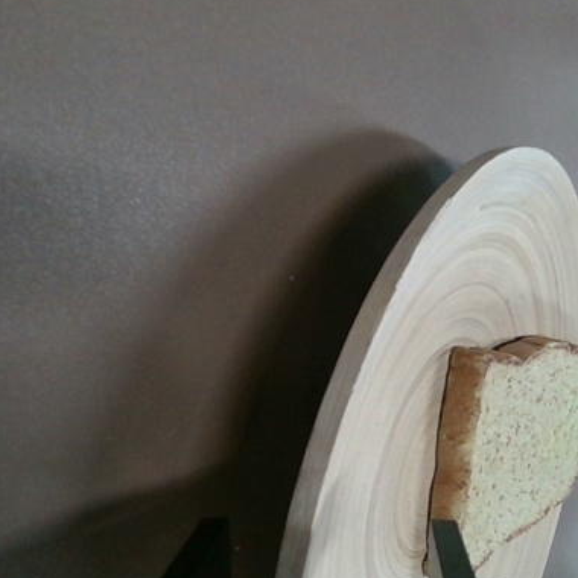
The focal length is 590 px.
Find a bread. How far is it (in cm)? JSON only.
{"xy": [517, 406], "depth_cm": 29.4}
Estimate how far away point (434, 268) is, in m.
0.21
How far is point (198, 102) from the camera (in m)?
0.15
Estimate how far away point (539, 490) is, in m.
0.34
